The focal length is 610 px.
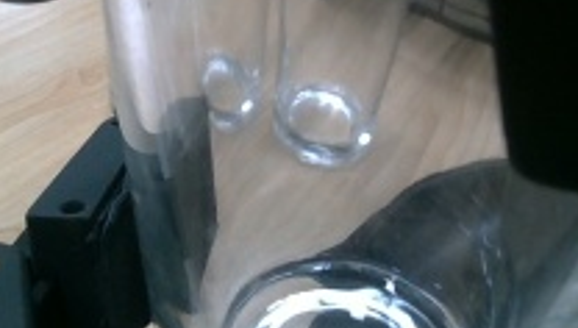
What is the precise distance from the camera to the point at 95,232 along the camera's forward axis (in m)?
0.073

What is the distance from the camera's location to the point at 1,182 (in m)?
0.243

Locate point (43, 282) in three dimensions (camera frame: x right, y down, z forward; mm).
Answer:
(-30, 14, 75)

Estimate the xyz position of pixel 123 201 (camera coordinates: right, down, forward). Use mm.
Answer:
(-21, 5, 78)

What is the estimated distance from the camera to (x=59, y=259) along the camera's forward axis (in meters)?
0.074

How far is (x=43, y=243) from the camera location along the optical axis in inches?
2.89

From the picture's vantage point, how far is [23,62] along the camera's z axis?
12.17 inches

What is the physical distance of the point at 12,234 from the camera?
224 millimetres

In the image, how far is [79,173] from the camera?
0.265ft

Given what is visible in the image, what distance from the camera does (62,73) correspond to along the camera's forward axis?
30.7 cm

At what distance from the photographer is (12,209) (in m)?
0.233
